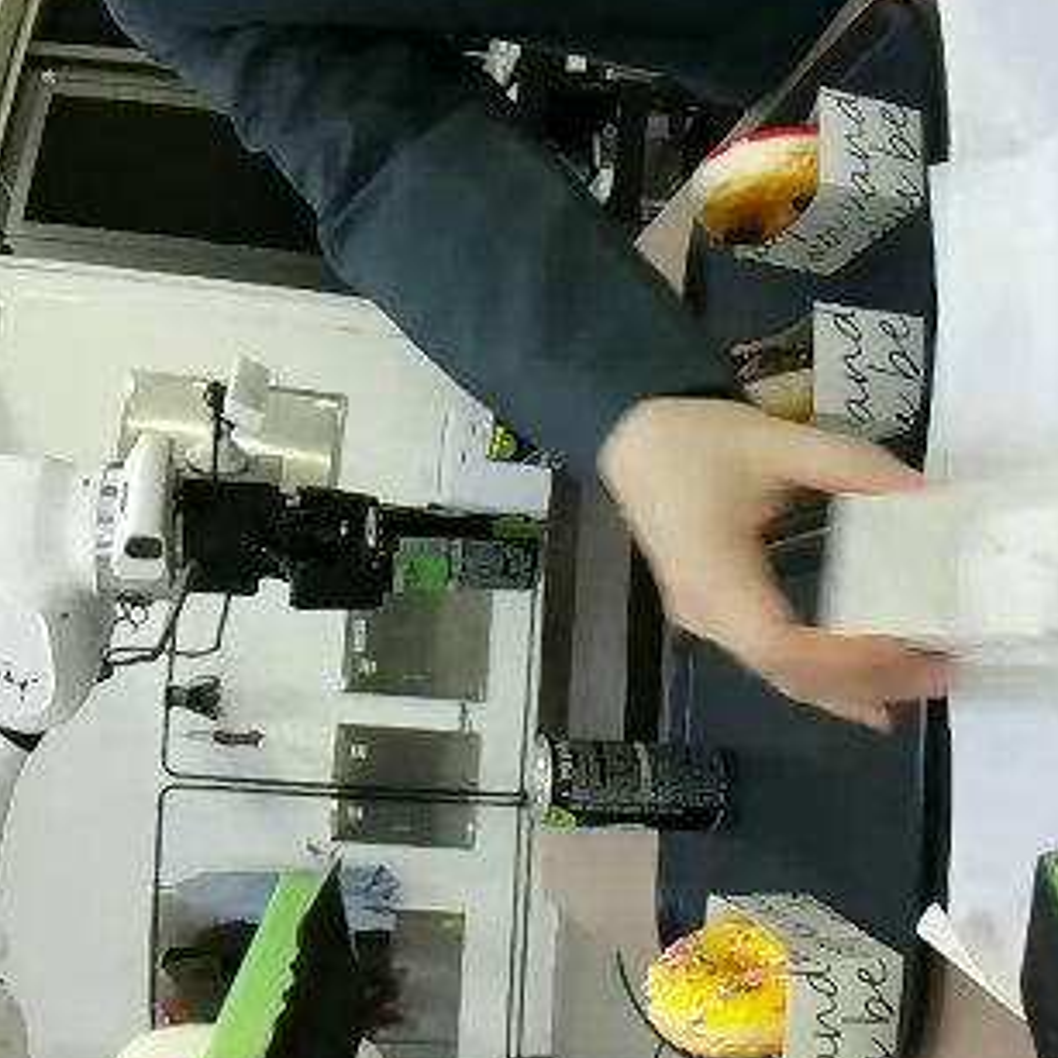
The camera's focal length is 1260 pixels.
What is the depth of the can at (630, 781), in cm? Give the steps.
Actual span ≈ 4.5 cm
Edge pixels: (629, 824), (632, 741)
Span in the image = √((632 - 629)² + (824 - 741)²) = 83 px
Depth = focal length × actual span / span in the image = 1260 × 4.5 / 83 = 68.3 cm
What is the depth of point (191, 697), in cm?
364.0
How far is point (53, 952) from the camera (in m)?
3.487
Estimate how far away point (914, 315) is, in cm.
52.1
